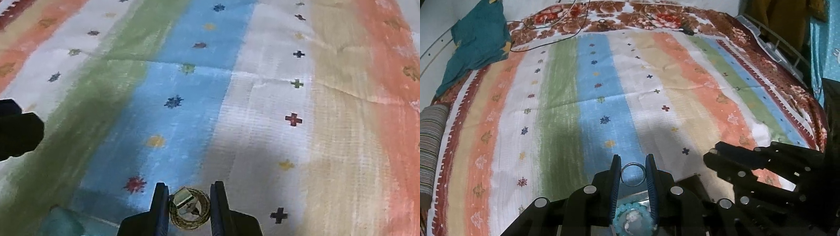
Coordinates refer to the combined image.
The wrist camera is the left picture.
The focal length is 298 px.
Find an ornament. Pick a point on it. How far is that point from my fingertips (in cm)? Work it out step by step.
Where the fingertips would meet: pixel (196, 204), depth ≈ 12.9 cm
Ornament: pixel (190, 209), depth ≈ 11.7 cm
Ahead = object depth - fingertip depth = 11.7 - 12.9 = -1.2 cm
Right of the fingertips ≈ -0.3 cm
Down from the fingertips ≈ -0.1 cm
Distance = √(ahead² + right² + down²) = √((-1.2)² + (-0.3)² + (-0.1)²) = 1.2 cm
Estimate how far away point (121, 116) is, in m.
0.35
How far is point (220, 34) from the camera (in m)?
0.44
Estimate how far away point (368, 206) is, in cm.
25.0
